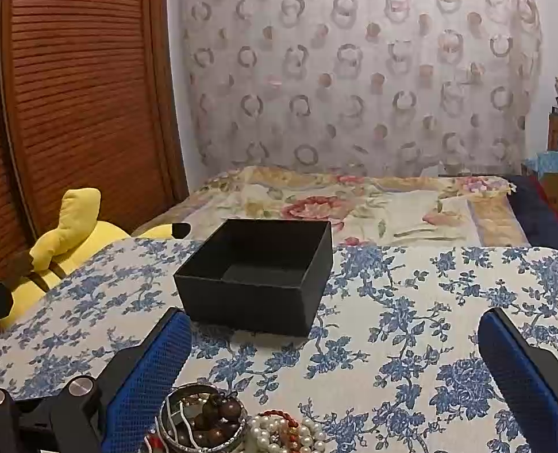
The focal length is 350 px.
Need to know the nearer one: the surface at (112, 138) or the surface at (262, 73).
The surface at (112, 138).
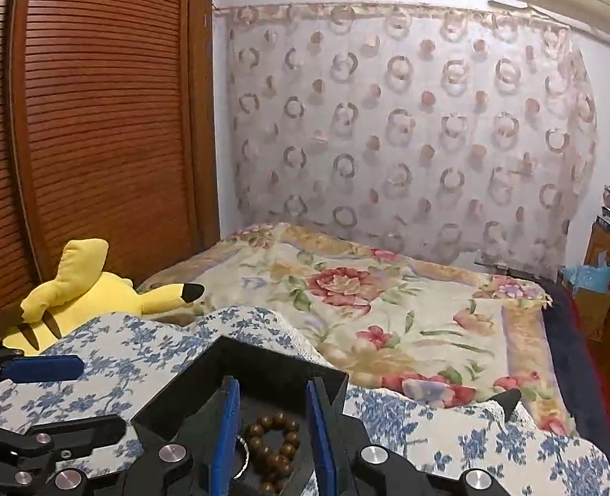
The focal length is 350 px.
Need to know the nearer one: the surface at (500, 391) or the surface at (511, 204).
The surface at (500, 391).
